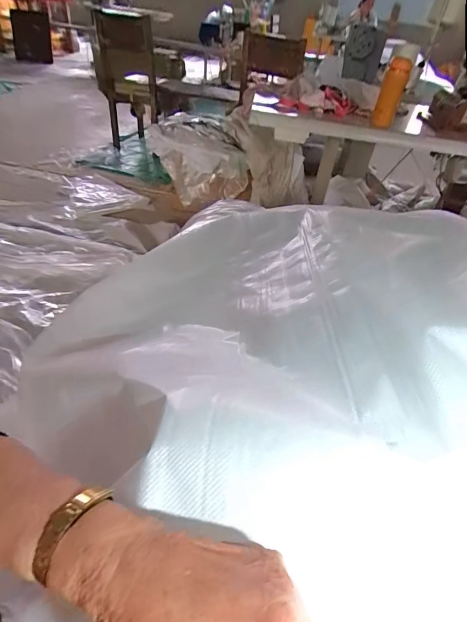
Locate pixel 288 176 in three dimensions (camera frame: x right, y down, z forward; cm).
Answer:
(26.5, -64.8, 173.8)

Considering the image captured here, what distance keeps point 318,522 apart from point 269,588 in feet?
0.259

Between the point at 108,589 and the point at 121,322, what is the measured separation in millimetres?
455

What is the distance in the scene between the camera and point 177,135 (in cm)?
176.5

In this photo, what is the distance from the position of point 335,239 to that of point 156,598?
42.9 cm

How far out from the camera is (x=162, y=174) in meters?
2.313

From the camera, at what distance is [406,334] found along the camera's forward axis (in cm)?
31.2

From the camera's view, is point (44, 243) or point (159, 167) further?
point (159, 167)

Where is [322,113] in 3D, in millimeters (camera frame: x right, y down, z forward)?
(290, -643, 1174)

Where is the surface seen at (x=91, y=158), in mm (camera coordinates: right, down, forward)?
(-921, -992, 2344)

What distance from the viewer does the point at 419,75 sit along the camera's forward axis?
151.0 centimetres

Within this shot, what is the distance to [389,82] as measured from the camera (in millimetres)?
1029

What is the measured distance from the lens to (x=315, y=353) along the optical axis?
0.348 m

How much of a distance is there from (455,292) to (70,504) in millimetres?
376

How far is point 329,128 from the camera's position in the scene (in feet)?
4.030

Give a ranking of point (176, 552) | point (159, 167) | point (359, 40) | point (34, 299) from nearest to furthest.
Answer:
point (176, 552), point (34, 299), point (359, 40), point (159, 167)

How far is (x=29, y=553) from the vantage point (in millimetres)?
188

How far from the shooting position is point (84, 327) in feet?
2.009

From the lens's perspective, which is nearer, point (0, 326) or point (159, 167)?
point (0, 326)

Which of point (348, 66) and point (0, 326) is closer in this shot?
point (0, 326)

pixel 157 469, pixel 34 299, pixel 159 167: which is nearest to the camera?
pixel 157 469

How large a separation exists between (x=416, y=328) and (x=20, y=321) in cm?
129.3

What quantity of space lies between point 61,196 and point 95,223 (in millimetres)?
450
